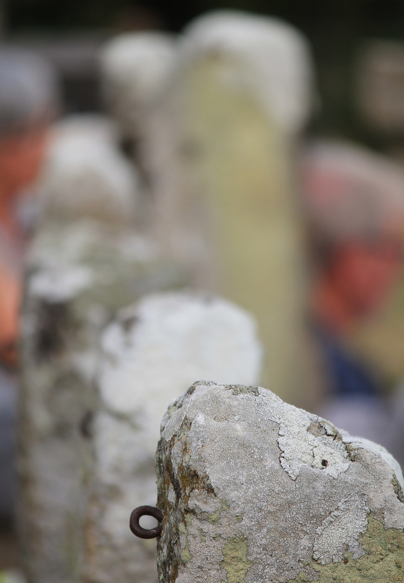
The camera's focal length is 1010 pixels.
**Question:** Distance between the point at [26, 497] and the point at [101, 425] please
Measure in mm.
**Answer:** 175 millimetres

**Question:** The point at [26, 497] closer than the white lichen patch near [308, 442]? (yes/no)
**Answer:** no

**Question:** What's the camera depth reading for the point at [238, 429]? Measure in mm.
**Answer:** 883 millimetres

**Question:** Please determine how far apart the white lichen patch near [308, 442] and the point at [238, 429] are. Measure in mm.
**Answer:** 62 millimetres

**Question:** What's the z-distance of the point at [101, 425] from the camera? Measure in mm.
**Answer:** 1032 millimetres

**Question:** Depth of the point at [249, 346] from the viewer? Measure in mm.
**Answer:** 1034 millimetres

